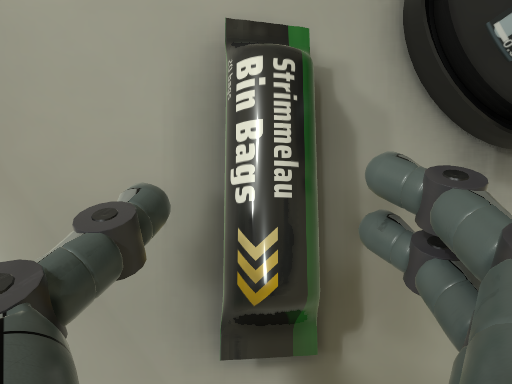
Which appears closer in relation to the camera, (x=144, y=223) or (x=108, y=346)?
(x=144, y=223)

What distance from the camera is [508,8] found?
198 millimetres

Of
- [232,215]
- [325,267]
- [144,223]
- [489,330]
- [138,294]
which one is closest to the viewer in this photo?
[489,330]

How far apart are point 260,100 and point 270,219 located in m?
0.059

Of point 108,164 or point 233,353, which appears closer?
point 233,353

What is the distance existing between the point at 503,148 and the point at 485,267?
0.241 meters

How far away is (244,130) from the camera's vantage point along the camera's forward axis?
0.173m

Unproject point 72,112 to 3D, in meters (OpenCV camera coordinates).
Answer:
(-0.105, -0.045, 0.198)

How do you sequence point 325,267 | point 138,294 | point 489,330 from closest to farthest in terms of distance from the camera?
point 489,330, point 138,294, point 325,267

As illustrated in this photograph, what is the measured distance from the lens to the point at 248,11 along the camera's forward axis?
234 millimetres

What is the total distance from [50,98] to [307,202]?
15.6 cm

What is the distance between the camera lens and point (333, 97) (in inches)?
9.39

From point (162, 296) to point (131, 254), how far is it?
0.098 m

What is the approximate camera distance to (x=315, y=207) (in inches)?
6.90

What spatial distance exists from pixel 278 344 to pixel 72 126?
16.6cm

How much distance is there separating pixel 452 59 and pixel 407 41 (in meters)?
0.035

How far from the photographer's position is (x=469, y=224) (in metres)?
0.081

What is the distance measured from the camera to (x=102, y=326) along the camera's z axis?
0.608 ft

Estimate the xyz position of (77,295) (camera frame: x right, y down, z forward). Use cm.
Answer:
(-4.4, 2.6, 8.6)

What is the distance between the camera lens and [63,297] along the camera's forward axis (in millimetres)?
83

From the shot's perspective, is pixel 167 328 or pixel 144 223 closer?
pixel 144 223

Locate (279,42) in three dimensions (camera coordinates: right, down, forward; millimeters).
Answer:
(14, -90, 208)

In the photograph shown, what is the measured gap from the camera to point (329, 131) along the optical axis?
9.21 inches
